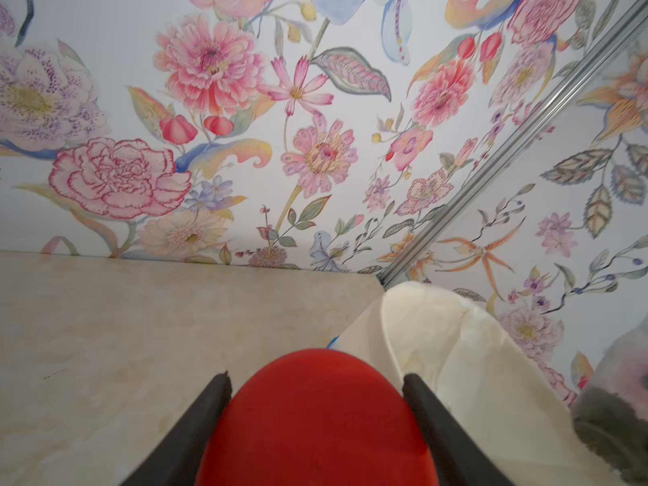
Estimate the true distance between the red cap near (316, 421) and the surface at (343, 226). A rough figure will do.
Answer: 588 mm.
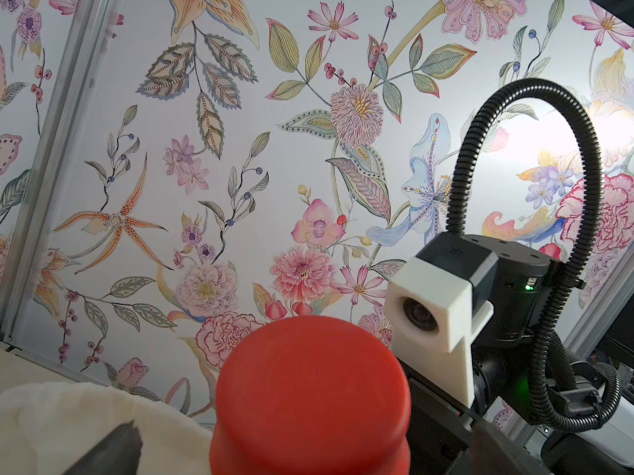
Estimate the true distance between the cap near (312, 391) and the surface at (93, 226). A rough figure will do.
Answer: 662 mm.
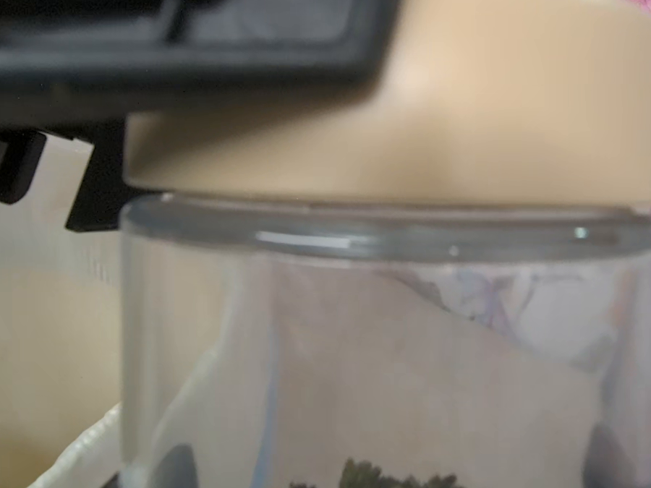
Estimate the true distance between the surface at (547, 380) and the surface at (33, 306). A rough figure will do.
Answer: 412 mm.
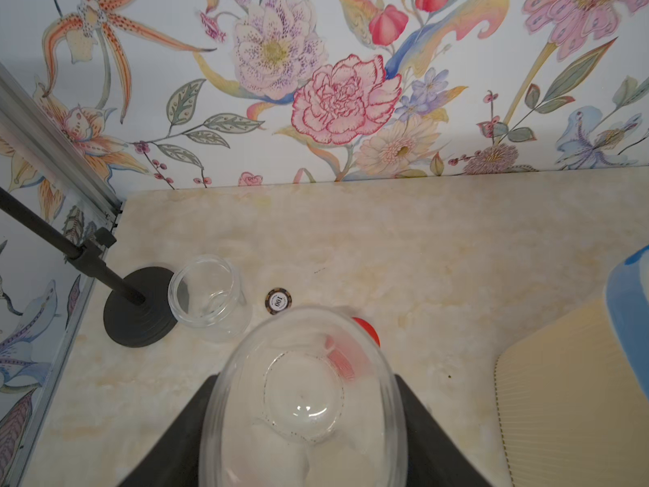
Estimate the true distance between the surface at (426, 267) and the black stand near (139, 314). A rough figure will do.
Answer: 430 mm.
